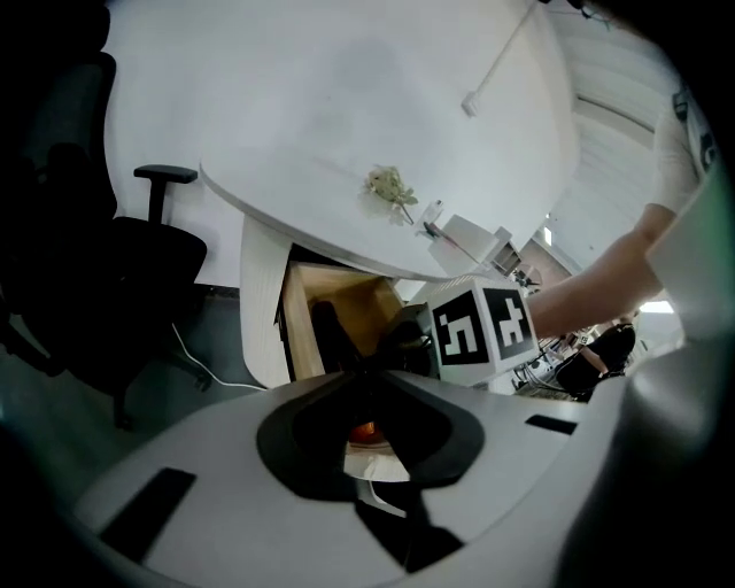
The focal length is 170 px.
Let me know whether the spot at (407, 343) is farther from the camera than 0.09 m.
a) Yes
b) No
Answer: a)
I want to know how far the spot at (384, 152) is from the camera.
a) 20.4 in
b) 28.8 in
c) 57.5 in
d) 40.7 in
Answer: a)
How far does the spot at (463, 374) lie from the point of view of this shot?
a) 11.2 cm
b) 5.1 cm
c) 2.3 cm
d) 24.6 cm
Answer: a)
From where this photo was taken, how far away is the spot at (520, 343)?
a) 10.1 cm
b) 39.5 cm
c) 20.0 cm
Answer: a)
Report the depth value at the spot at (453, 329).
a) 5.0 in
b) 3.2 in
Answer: a)
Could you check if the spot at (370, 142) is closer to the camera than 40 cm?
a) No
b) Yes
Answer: a)
